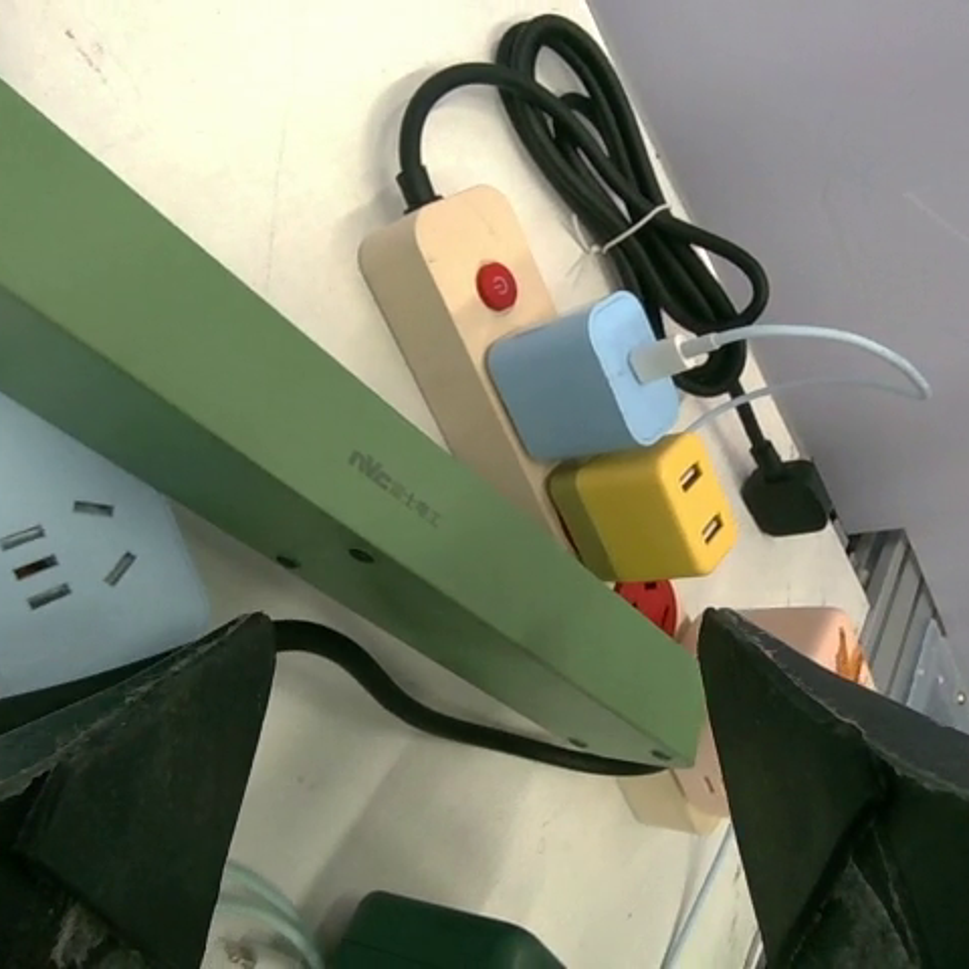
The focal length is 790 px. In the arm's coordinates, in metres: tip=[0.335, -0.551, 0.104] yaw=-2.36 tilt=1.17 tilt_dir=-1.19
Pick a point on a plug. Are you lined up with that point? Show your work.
Plug: pixel (647, 513)
Spot straight below the gripper: (299, 621)
Offset right in the image: about 0.083 m
Offset up in the image: about 0.031 m
Image right, in the arm's axes = (cos(yaw), sin(yaw)) = (cos(-2.36), sin(-2.36)) = (-0.710, -0.704)
Image up, in the arm's axes = (-sin(yaw), cos(yaw)) = (0.704, -0.710)
Move = offset right * image right + offset up * image up = 0.083 * (-0.710, -0.704) + 0.031 * (0.704, -0.710) = (-0.037, -0.080) m
Goal = tip + move = (0.335, -0.551) + (-0.037, -0.080) = (0.298, -0.631) m
Distance to move = sqrt((-0.037)^2 + (-0.080)^2) = 0.088 m
Lined up (within 0.02 m)? 0.088 >= 0.02, so no
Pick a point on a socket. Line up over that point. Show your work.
Socket: pixel (59, 564)
Spot straight below the gripper: (299, 621)
Offset right in the image: about -0.059 m
Offset up in the image: about 0.011 m
Image right, in the arm's axes = (cos(yaw), sin(yaw)) = (cos(-2.36), sin(-2.36)) = (-0.710, -0.704)
Image up, in the arm's axes = (-sin(yaw), cos(yaw)) = (0.704, -0.710)
Move = offset right * image right + offset up * image up = -0.059 * (-0.710, -0.704) + 0.011 * (0.704, -0.710) = (0.050, 0.034) m
Goal = tip + move = (0.335, -0.551) + (0.050, 0.034) = (0.385, -0.517) m
Distance to move = sqrt(0.050^2 + 0.034^2) = 0.060 m
Lined up to begin with (within 0.02 m)? 0.060 >= 0.02, so no
